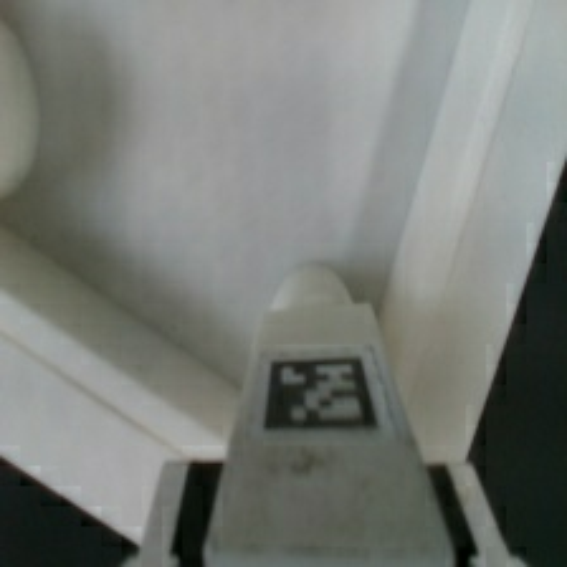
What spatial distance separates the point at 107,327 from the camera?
128 millimetres

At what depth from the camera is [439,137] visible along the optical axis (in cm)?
12.7

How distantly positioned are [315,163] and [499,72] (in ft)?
0.182

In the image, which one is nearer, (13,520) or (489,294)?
(489,294)

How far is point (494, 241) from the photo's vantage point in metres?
0.113

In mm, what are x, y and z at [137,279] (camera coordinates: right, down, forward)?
(-51, 0, 137)

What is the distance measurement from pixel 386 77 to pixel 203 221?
6.6 cm

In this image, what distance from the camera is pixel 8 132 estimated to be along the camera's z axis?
0.121 metres

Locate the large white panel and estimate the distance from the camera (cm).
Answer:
(203, 203), 13.5 cm

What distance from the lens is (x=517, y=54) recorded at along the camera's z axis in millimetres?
106

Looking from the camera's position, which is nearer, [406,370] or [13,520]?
[406,370]

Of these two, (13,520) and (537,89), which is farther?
(13,520)

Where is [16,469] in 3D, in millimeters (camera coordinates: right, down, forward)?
(-99, 39, 147)

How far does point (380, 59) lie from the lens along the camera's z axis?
0.428ft

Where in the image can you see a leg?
[317,380]

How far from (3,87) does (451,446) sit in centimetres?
14.4

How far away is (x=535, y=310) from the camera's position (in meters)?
0.145

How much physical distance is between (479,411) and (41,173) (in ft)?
0.474

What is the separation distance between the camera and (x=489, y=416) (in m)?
0.150
